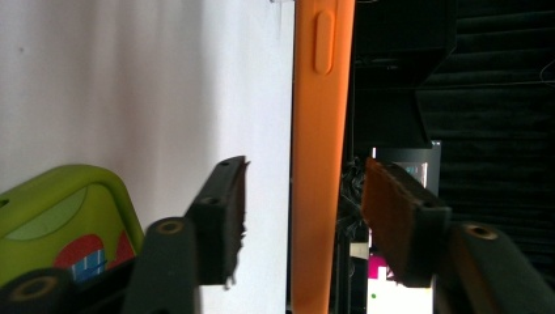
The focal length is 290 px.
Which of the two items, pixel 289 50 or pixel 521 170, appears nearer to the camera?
pixel 289 50

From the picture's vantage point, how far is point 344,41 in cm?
8.4

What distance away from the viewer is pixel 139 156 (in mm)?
142

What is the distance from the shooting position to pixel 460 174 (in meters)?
2.27

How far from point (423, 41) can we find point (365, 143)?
432 millimetres

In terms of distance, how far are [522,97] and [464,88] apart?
422 millimetres

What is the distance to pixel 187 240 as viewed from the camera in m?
0.06

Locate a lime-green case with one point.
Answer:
(64, 216)

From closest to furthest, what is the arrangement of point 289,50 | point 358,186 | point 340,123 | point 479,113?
point 340,123 < point 289,50 < point 358,186 < point 479,113

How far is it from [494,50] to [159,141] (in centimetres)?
264.6

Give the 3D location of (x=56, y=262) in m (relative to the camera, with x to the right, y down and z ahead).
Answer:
(-0.071, 0.034, 0.091)

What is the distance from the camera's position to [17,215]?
8.0cm

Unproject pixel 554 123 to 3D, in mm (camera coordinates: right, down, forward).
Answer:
(2070, -248, 2115)

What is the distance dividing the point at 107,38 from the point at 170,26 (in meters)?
0.05

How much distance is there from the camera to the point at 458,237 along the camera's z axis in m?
0.06

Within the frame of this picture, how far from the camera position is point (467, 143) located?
222.4 centimetres

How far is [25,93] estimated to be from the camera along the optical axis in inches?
3.60

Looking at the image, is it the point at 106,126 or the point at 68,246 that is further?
the point at 106,126
